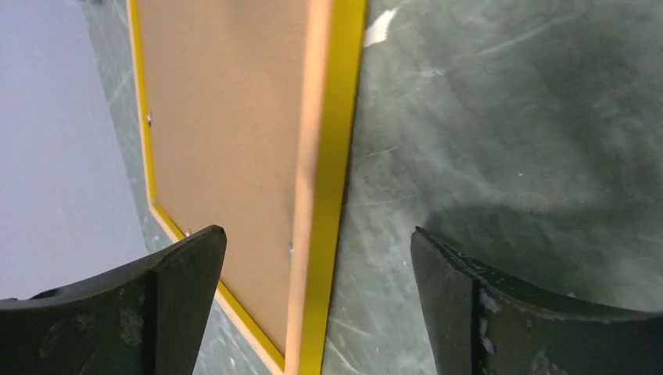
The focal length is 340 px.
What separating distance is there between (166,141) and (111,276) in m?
0.305

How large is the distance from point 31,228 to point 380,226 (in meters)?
0.599

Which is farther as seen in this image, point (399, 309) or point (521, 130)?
point (399, 309)

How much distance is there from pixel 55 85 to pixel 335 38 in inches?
26.29

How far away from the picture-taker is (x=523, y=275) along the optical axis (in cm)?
12.1

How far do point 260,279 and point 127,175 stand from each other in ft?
1.583

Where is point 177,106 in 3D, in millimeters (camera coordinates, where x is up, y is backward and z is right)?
(79, -320, -146)

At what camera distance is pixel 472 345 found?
8.4 centimetres

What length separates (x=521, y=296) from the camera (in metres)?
0.073

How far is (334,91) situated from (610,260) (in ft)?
0.391

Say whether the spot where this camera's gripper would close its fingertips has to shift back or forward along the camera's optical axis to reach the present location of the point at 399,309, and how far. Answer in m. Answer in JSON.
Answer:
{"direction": "forward", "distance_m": 0.021}

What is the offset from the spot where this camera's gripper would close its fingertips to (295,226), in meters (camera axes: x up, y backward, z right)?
(-0.002, -0.035, -0.013)

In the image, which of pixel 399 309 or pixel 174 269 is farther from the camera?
pixel 399 309

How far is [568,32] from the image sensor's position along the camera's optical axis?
0.098 meters

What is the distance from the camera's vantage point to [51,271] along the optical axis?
0.514 metres

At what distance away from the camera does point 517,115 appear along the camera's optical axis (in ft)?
0.370

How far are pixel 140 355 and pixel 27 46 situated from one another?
746 millimetres

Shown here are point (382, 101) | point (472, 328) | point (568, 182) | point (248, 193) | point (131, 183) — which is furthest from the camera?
point (131, 183)

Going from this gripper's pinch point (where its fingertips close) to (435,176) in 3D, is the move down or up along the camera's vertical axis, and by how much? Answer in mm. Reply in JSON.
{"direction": "up", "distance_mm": 23}

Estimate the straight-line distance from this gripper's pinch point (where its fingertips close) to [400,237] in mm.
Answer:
41

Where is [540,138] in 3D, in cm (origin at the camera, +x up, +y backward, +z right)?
(1.7, -10.9, 6.8)

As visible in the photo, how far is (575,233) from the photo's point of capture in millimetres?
107

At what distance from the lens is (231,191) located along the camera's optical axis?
0.883 feet

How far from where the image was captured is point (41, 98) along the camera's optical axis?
56.9 centimetres

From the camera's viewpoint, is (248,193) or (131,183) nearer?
(248,193)

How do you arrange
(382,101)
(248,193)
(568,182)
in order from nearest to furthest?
(568,182) < (382,101) < (248,193)

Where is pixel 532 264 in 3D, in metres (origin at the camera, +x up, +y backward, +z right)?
(-0.026, -0.118, 0.071)
